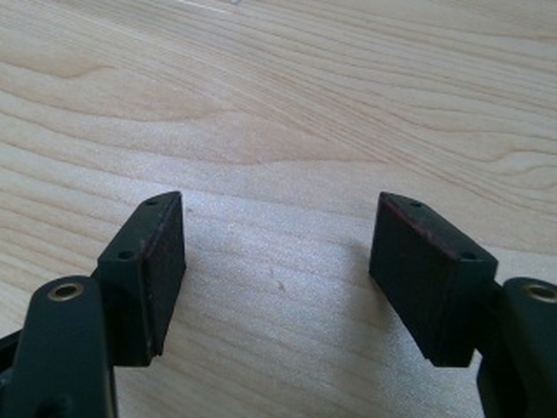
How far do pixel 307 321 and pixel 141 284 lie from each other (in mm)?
54

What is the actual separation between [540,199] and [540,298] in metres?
0.079

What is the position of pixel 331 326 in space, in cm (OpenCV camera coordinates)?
(1.4, 3.2, 10.4)

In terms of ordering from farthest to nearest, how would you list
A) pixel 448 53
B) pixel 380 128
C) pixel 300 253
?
pixel 448 53 → pixel 380 128 → pixel 300 253

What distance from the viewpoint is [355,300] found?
4.27 inches

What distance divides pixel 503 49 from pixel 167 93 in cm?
14.1

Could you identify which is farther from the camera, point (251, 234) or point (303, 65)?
point (303, 65)

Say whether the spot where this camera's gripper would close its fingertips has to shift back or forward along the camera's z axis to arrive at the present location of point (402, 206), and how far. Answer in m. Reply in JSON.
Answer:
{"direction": "back", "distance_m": 0.024}

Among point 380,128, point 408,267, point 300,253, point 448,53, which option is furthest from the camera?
point 448,53

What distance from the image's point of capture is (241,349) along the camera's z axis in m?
0.099

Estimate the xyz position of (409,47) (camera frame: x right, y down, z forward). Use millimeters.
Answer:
(55, -68, 163)

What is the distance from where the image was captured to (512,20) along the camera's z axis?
17.7 centimetres

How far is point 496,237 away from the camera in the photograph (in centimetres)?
12.2

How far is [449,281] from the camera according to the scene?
0.230ft

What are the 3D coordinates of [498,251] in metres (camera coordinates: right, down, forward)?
(0.067, 0.013, 0.120)

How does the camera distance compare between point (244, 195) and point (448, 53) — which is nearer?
point (244, 195)

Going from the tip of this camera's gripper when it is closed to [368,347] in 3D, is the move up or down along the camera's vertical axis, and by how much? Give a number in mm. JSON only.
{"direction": "down", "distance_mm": 30}

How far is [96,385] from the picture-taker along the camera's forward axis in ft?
0.149

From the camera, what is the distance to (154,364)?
0.095 metres

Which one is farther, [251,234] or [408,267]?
[251,234]

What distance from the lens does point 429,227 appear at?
0.079 metres

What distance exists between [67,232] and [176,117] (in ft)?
0.179

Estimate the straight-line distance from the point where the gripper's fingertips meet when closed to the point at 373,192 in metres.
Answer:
0.036

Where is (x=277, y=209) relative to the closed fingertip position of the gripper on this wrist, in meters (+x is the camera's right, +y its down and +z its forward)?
(0.000, -0.006, 0.008)

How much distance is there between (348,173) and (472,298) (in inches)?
2.59

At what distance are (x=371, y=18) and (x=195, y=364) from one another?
0.158 metres

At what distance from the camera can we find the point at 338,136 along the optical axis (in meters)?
0.137
